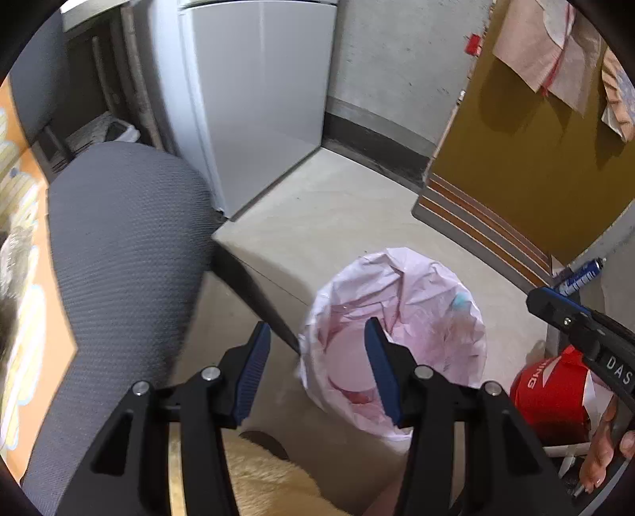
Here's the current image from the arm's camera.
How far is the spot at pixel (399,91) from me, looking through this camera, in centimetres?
64.1 cm.
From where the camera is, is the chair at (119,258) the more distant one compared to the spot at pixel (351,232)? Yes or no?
No.
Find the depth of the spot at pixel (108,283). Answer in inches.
3.8 in.
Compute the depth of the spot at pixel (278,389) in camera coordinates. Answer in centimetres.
50.0 cm.
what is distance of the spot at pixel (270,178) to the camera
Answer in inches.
29.6 in.
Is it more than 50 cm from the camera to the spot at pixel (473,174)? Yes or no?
Yes.
